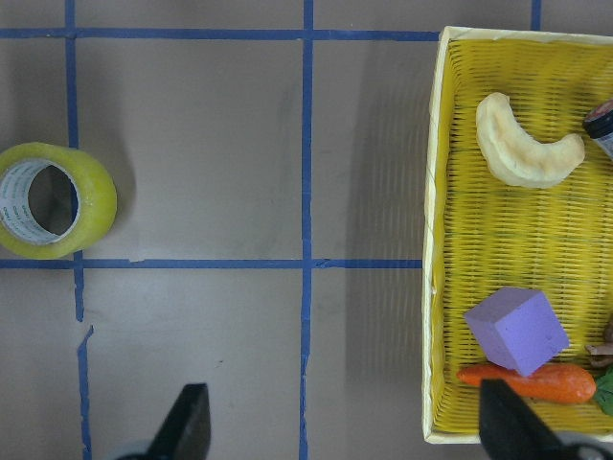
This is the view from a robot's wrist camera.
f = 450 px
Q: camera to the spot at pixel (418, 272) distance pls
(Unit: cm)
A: 48.3 cm
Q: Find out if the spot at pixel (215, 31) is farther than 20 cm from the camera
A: Yep
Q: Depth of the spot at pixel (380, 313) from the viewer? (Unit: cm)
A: 48.6 cm
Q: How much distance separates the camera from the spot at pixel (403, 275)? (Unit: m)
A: 0.483 m
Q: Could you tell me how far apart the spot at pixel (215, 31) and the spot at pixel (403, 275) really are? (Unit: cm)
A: 32.2 cm
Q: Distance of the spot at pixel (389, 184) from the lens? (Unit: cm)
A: 47.3 cm
